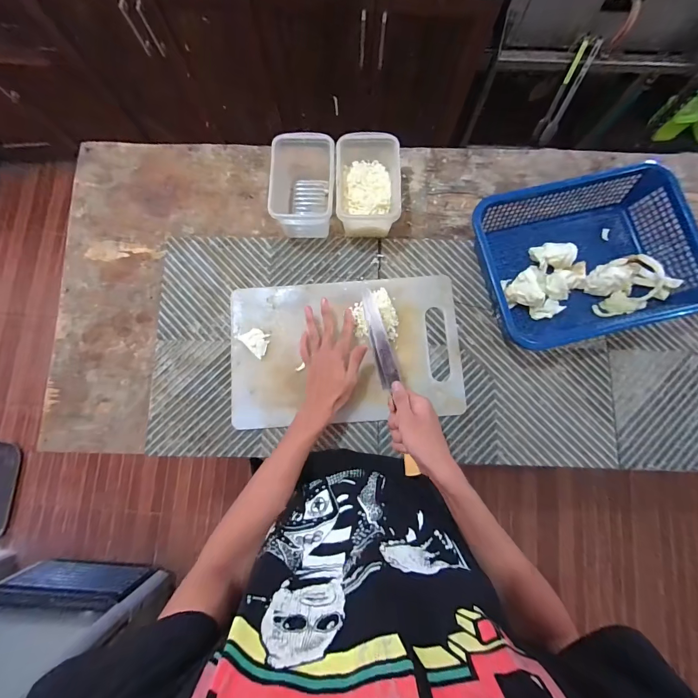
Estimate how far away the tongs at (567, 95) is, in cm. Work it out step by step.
Edge pixels: (595, 37), (537, 146)
Actual size ≈ 37.0 cm
Apparent size = sqrt((595 - 537)^2 + (146 - 37)^2) = 123 px
Focal length ≈ 340 px
Depth = focal length * actual size / apparent size = 340 * 37.0 / 123 = 102.3 cm
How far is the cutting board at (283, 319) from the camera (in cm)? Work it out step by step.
Edge pixels: (230, 361), (459, 346)
Actual size ≈ 40.3 cm
Apparent size = sqrt((459 - 230)^2 + (361 - 346)^2) = 229 px
Depth = focal length * actual size / apparent size = 340 * 40.3 / 229 = 59.8 cm
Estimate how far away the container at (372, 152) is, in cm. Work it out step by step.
Edge pixels: (369, 132), (368, 237)
Actual size ≈ 18.6 cm
Apparent size = sqrt((369 - 368)^2 + (237 - 132)^2) = 105 px
Depth = focal length * actual size / apparent size = 340 * 18.6 / 105 = 60.2 cm
